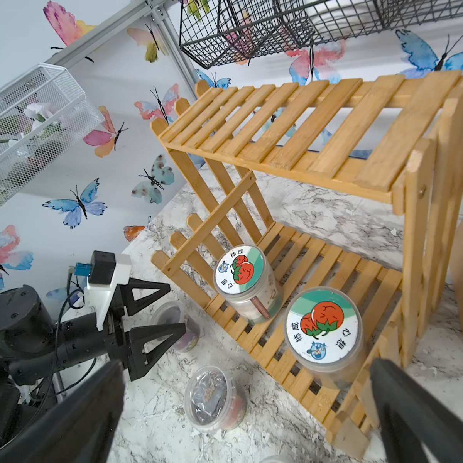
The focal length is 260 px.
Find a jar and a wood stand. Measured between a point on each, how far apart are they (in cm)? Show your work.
Jar: at (248, 286), depth ~ 34.8 cm
Wood stand: at (413, 174), depth ~ 12.2 cm
Offset across the image ~ 11.9 cm
Depth offset = 34.8 - 12.2 = 22.6 cm
Distance = sqrt(offset across the image**2 + depth offset**2) = sqrt(11.9**2 + 22.6**2) = 25.5 cm
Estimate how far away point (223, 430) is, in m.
0.34
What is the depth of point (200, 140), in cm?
26.9
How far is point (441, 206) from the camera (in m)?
0.18
